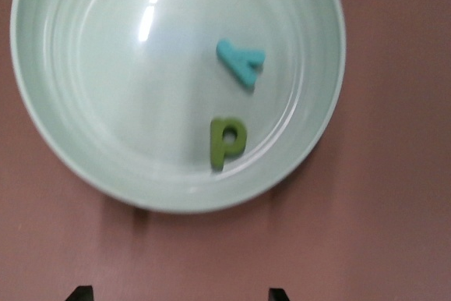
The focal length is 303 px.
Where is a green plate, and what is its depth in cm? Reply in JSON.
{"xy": [69, 145], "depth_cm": 18.0}
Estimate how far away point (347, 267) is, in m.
0.23
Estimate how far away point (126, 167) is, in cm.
19.4
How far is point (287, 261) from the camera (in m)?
0.22
